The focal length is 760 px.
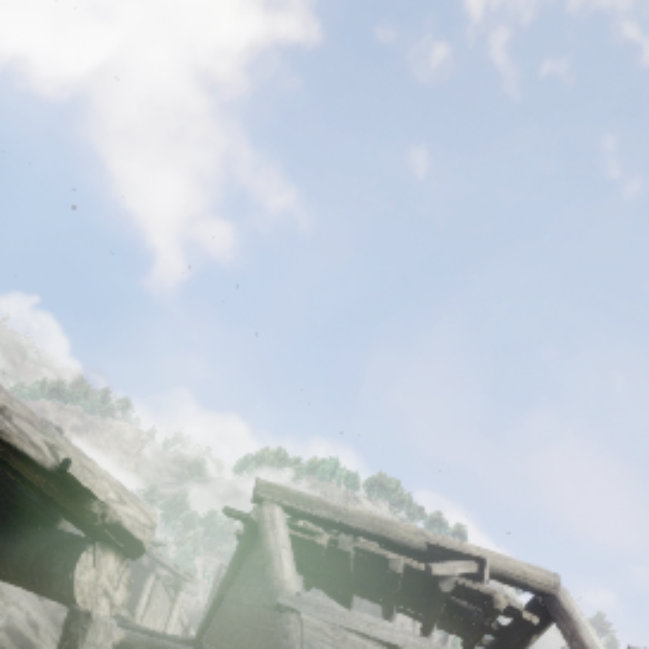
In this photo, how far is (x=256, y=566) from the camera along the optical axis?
12.8 m

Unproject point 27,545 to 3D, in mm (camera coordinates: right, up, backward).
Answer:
(-2821, -2095, -6938)

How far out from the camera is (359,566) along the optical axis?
13.9m

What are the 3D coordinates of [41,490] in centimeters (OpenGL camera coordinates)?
(-237, -139, -612)

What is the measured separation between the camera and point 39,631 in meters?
23.8

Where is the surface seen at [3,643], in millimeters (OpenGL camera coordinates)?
(-9955, -9862, -22702)

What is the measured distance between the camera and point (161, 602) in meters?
37.4

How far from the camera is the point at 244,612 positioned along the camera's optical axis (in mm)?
12563

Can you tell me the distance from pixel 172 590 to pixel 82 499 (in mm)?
34467

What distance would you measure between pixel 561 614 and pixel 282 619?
5.30 m

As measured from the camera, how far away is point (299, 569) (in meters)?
14.9

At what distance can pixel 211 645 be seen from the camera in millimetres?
14489

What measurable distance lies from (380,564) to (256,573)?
2068 millimetres

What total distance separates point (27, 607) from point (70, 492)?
2125 centimetres

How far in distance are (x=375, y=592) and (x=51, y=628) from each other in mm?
16542

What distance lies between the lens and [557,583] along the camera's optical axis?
45.4 ft

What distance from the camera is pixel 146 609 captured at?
36355 mm
